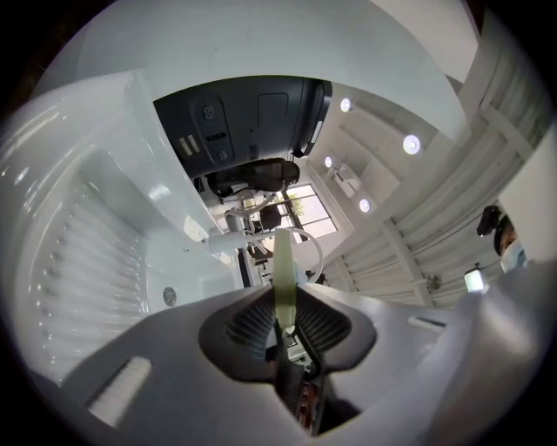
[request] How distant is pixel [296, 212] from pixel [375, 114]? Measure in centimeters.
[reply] ~502.2 centimeters
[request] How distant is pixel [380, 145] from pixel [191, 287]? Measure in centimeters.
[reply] ~564.6 centimeters
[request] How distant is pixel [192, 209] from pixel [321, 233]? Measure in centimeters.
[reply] ~564.6 centimeters
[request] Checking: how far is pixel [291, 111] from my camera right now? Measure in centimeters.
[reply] ~46.7 centimeters
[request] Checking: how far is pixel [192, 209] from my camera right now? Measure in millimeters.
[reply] ~286 millimeters
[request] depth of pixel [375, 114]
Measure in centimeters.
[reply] ~309.4 centimeters
